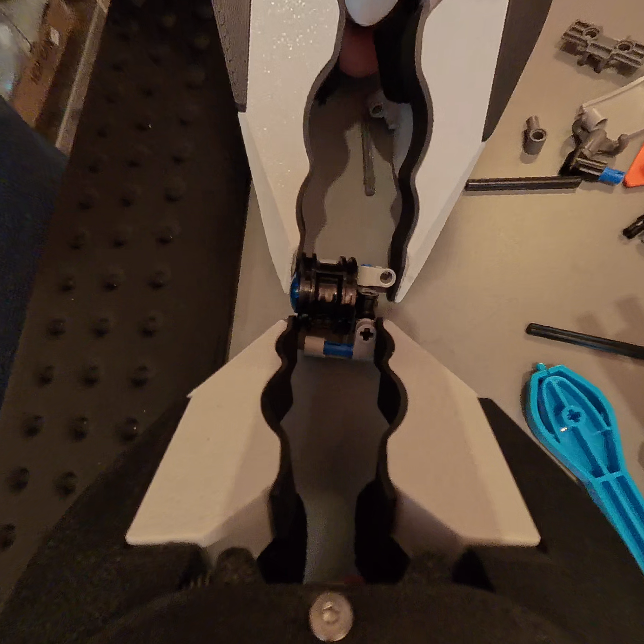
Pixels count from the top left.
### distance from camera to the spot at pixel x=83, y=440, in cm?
15.1 centimetres

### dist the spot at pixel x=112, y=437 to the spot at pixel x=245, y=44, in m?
0.143 metres

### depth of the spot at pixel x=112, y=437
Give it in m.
0.148 metres

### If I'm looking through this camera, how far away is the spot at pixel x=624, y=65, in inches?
7.2 inches

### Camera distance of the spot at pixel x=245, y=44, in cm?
11.7 centimetres

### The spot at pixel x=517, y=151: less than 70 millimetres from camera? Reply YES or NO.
NO

